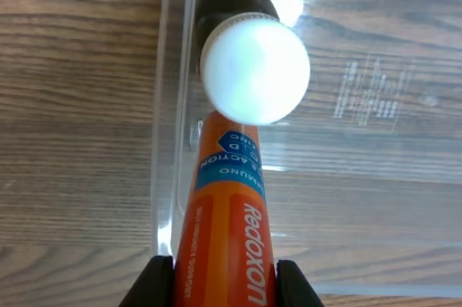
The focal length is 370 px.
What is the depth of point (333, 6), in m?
0.202
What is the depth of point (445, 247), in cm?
27.4
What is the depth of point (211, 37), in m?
0.096
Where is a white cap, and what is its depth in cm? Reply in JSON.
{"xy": [255, 69], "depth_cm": 9.5}
